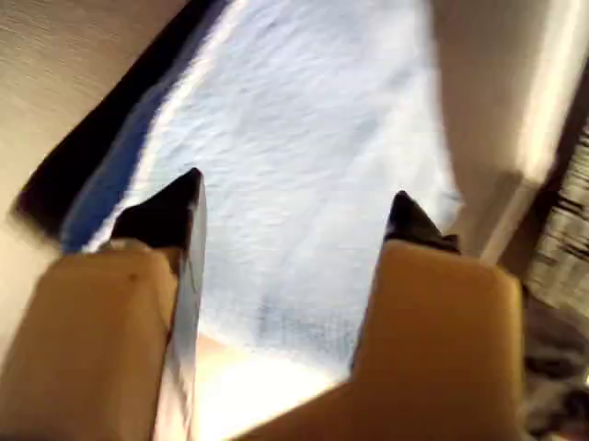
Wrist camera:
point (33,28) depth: 17.0 cm.
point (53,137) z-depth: 19.4 cm.
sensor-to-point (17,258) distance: 21.1 cm.
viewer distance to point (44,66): 17.9 cm.
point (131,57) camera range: 20.0 cm.
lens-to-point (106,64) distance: 19.4 cm.
